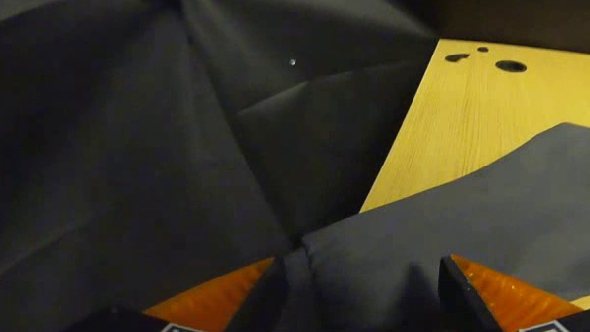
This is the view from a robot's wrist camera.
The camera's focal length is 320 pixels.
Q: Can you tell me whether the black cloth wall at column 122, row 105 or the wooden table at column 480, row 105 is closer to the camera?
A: Should be the wooden table.
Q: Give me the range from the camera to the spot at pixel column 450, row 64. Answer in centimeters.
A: The camera is 46cm from the spot at pixel column 450, row 64.
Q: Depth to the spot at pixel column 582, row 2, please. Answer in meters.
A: Its depth is about 0.30m.
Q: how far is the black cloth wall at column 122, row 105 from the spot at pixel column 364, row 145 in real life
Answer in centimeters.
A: Around 48cm.
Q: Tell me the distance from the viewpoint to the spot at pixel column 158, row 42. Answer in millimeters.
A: About 433mm from the camera.
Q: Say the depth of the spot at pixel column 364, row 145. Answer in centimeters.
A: 67cm, roughly.
